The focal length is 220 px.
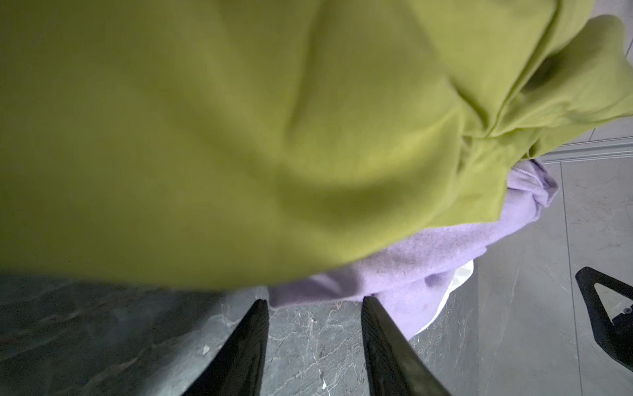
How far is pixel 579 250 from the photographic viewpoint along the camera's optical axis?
1.754ft

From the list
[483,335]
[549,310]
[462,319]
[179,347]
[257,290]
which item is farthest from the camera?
[483,335]

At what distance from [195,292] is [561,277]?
0.811 meters

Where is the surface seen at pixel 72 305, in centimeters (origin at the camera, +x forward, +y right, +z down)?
(6.7, -7.4, 3.3)

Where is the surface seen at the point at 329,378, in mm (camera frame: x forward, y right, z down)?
(150, 9, 120)

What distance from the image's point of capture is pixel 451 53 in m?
0.071

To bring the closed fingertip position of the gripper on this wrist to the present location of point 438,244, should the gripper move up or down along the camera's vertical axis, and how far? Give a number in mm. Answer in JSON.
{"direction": "up", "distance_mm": 24}

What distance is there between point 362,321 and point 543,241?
756mm

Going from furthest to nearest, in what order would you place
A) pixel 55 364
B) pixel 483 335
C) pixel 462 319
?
pixel 483 335 > pixel 462 319 > pixel 55 364

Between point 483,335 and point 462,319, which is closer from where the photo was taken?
point 462,319

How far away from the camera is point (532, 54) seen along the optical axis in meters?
0.076

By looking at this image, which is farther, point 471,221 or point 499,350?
point 499,350

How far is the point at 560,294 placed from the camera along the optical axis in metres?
0.539

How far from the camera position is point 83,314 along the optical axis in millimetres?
69

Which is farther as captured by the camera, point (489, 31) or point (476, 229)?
point (476, 229)

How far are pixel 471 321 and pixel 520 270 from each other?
213 millimetres

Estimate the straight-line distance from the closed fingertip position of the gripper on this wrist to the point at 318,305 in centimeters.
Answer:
5.6

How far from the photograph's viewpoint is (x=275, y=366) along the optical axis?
0.392 feet

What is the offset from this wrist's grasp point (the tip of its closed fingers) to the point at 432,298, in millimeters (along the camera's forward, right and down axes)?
(34, 68, 8)

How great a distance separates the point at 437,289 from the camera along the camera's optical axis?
0.128m

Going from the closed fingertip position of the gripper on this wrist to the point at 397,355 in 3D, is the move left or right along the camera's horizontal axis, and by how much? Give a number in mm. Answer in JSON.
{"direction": "right", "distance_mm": 24}

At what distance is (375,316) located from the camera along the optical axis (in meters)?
0.080

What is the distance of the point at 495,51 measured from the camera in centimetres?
7.3

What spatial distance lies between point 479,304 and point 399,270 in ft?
2.363

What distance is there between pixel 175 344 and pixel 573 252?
82.4cm

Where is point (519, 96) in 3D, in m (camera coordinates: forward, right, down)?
(0.084, 0.077, -0.033)
